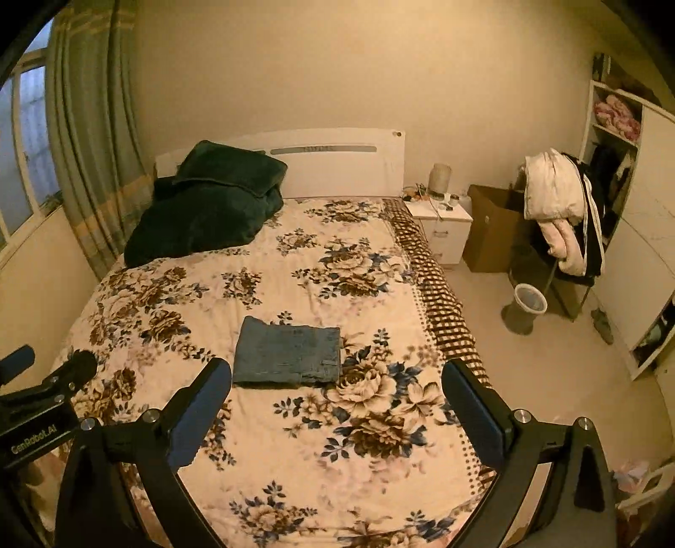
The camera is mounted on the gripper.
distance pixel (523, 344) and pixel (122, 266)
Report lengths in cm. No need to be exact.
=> Roughly 247 cm.
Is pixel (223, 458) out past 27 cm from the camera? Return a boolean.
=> True
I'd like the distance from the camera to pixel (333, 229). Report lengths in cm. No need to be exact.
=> Roughly 133 cm.
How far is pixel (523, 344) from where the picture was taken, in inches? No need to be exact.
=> Roughly 52 in.
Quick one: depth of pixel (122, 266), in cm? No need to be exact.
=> Roughly 109 cm.
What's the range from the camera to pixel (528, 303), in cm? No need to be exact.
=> Roughly 135 cm.
